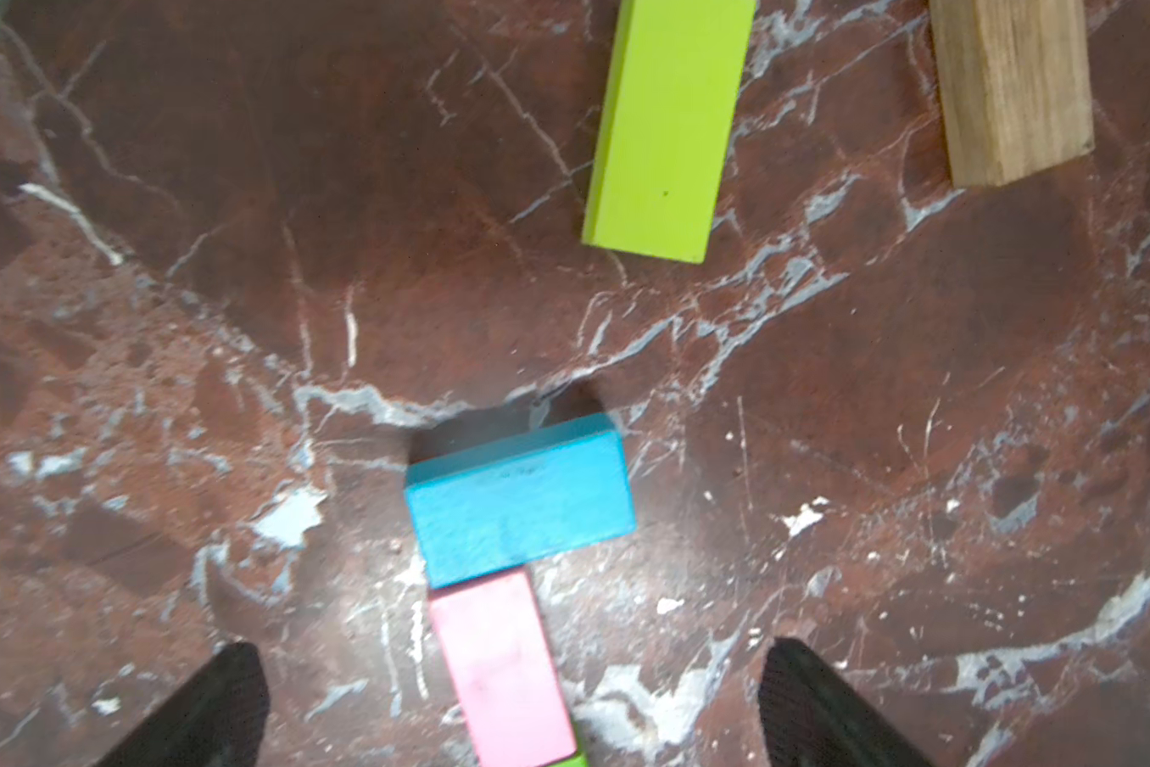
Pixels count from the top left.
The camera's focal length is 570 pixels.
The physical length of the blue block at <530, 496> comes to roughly 6 cm.
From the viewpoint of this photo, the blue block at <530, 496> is 15 cm away.
